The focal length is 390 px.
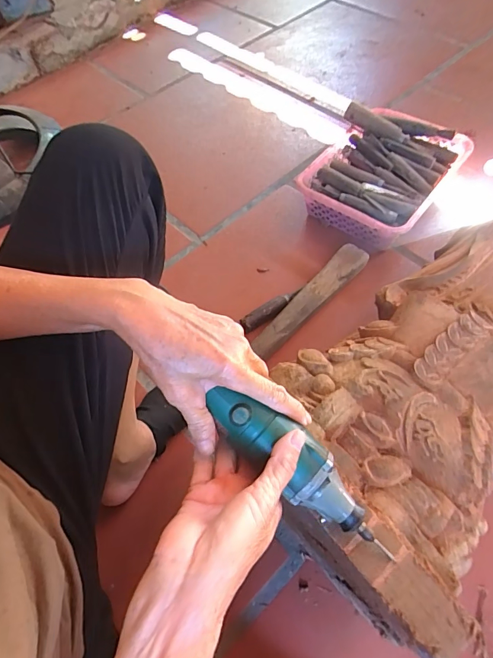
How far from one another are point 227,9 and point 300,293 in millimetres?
1227

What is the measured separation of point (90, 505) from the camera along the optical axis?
37.2cm

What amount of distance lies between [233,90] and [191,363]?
1.045 metres

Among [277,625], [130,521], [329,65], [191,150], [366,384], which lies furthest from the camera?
[329,65]

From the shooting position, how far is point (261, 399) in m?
0.304

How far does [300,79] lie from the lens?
3.580 feet

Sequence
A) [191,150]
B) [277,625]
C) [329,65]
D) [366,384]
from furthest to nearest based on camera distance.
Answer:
[329,65] > [191,150] > [277,625] > [366,384]

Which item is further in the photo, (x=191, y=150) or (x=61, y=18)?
(x=61, y=18)

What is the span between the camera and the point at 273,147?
935 mm

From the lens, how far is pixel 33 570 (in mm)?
253

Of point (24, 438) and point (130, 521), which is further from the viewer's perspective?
point (130, 521)

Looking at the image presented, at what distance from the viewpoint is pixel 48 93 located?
45.83 inches

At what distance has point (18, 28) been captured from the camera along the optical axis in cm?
116.2

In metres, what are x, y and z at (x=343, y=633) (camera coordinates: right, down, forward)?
(0.117, 0.365, 0.469)

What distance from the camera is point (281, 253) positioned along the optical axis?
786 mm

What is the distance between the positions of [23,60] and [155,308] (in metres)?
1.314

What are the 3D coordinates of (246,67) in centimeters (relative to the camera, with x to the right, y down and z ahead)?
(-0.1, -77.9, 116.5)

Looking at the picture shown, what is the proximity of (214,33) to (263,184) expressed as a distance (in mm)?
748

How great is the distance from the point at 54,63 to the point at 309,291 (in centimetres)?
114.6

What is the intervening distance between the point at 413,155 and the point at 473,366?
21.29 inches

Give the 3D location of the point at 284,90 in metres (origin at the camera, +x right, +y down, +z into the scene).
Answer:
(0.103, -0.642, 1.055)

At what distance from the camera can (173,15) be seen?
1.339 metres

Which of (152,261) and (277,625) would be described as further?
(277,625)
